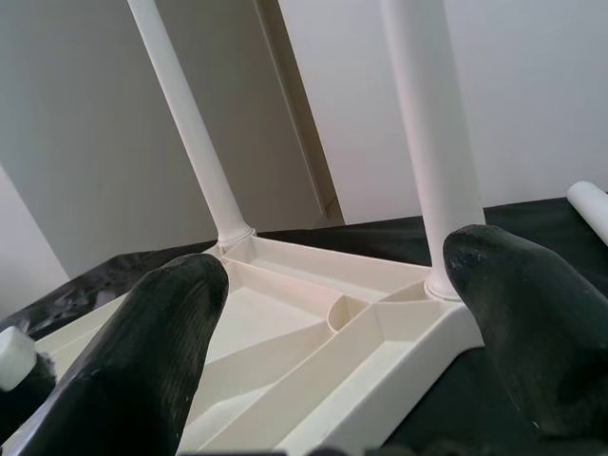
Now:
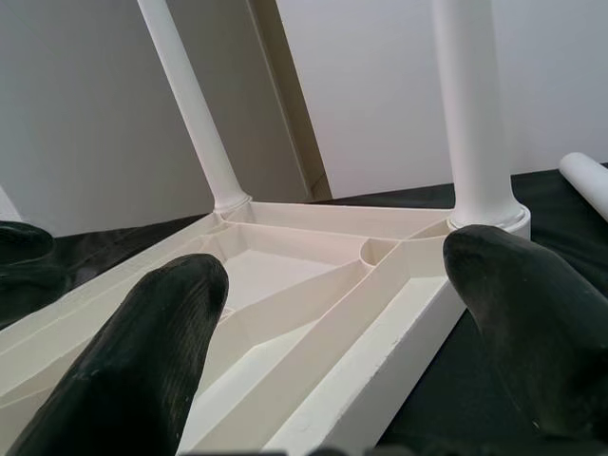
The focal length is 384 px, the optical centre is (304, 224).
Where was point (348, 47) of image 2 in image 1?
[361, 74]
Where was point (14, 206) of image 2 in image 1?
[32, 221]
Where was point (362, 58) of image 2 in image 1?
[375, 85]
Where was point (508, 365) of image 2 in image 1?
on the gripper
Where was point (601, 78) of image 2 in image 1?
out of view
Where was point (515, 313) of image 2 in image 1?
on the gripper
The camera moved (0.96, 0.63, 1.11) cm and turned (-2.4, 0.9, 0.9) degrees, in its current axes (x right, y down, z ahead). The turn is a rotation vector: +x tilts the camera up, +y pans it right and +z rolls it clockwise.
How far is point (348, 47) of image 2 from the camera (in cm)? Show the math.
Match in image 1: (361, 74)
Lens distortion: small
Corrected for the turn = (361, 74) rotated by (2.4, -0.9, -0.9) degrees = (353, 55)
Shift in y = 55 − 47 = 8 px, too small to triangulate
Depth by eye ≈ 53.5 cm
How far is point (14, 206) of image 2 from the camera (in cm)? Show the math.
Match in image 1: (32, 221)
Lens distortion: small
Corrected for the turn = (32, 221) rotated by (2.4, -0.9, -0.9) degrees = (22, 209)
Shift in x = 22 − 14 = 8 px, too small to triangulate
Depth by eye ≈ 81.5 cm
